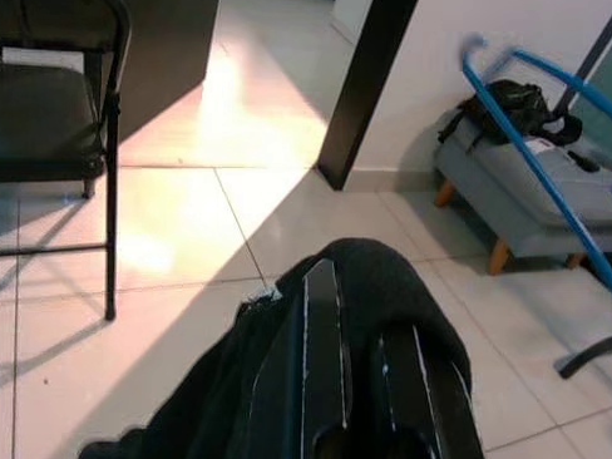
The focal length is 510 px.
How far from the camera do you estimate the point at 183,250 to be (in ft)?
3.924

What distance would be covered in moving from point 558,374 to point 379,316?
1.358m

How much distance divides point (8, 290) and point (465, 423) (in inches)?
42.49

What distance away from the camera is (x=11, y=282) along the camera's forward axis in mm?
985

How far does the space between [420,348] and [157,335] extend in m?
0.986

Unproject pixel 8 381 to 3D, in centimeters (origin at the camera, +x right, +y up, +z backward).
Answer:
(-48.9, -25.0, -84.5)

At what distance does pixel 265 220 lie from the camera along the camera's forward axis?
1366mm

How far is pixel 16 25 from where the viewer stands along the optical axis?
26.45 inches

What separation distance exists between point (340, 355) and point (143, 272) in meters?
1.091

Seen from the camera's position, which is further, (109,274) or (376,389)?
(109,274)

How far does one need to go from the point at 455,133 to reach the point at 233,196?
0.677 m

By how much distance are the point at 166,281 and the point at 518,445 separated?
2.649 feet

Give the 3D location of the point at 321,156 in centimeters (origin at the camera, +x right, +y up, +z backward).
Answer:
(5.1, 23.8, -164.9)

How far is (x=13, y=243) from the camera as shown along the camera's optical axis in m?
1.058

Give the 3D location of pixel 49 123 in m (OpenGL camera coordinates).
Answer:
(-0.408, 0.169, -0.806)

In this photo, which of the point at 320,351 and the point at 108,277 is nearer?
the point at 320,351

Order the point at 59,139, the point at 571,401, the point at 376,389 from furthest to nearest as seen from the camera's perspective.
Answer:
1. the point at 571,401
2. the point at 59,139
3. the point at 376,389

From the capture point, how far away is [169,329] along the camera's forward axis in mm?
1016

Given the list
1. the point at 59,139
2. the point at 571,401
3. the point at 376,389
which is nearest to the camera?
the point at 376,389

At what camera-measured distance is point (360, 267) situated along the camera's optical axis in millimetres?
105

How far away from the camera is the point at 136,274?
1.095 meters

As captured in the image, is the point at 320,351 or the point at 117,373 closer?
the point at 320,351

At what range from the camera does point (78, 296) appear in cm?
100.6
